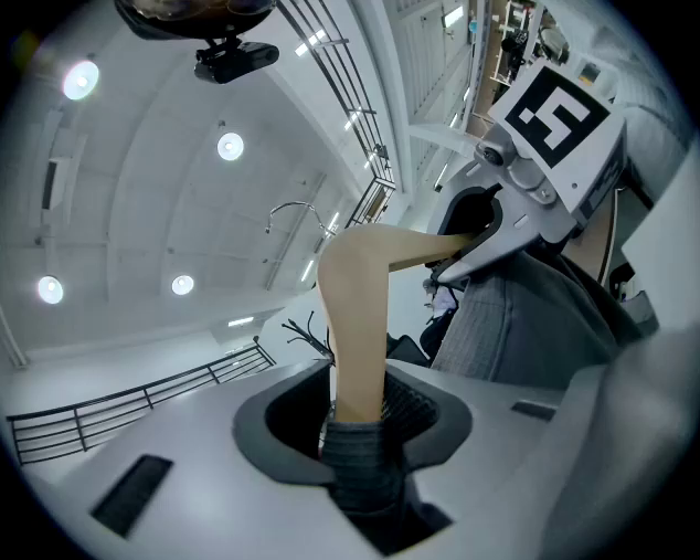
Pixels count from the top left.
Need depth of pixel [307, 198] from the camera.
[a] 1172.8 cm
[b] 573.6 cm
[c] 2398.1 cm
b
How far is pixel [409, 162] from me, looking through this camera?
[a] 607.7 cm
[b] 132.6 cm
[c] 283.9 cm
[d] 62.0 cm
c
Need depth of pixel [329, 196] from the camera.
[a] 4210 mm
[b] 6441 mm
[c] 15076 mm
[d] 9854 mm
b
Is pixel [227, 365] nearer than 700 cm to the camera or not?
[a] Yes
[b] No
a
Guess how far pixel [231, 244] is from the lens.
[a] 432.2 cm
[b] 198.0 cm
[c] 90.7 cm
a
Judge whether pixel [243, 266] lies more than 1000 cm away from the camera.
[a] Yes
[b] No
b
